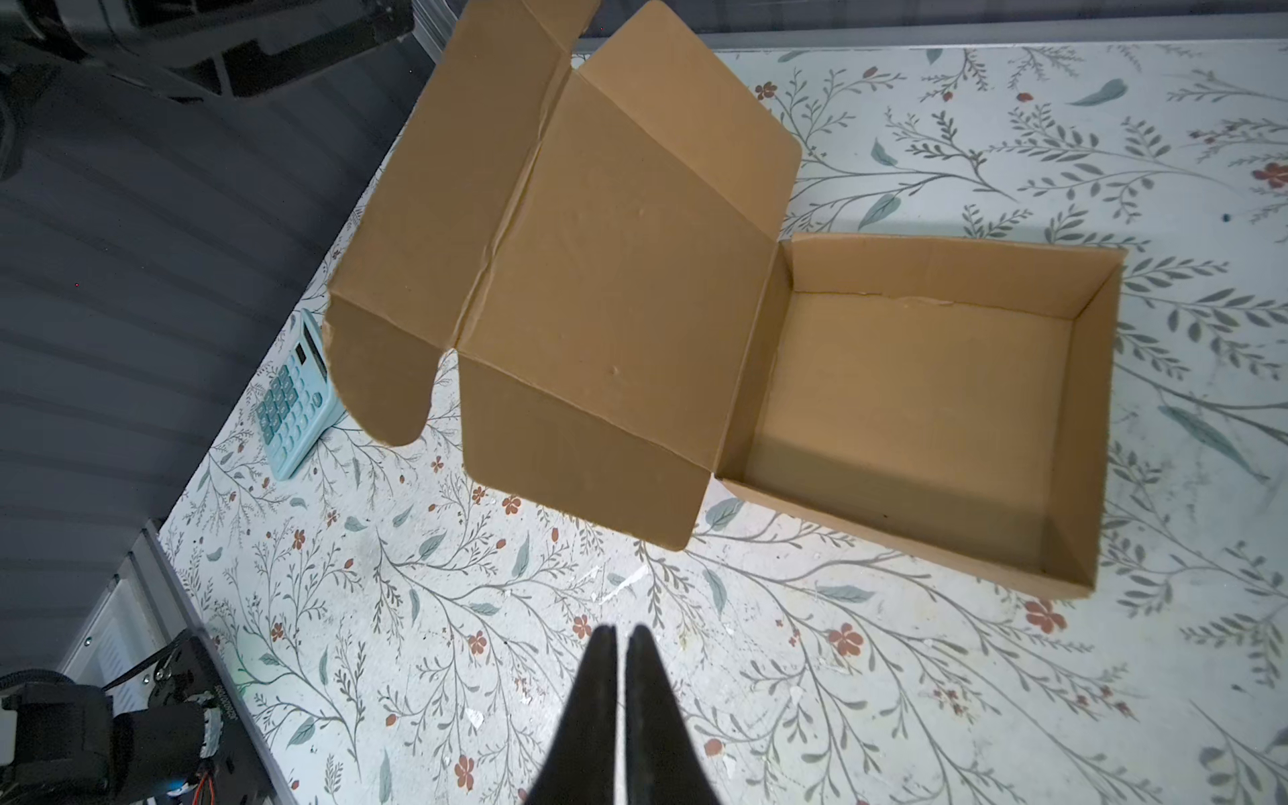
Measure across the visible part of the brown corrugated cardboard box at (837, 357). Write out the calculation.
True span ≈ 30.9 cm
Edges: (388, 164), (1103, 472)
Span in the image = √((1103 - 388)² + (472 - 164)²) = 779 px
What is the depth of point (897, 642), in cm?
23.8
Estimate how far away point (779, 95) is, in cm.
38.3
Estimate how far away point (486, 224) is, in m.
0.18
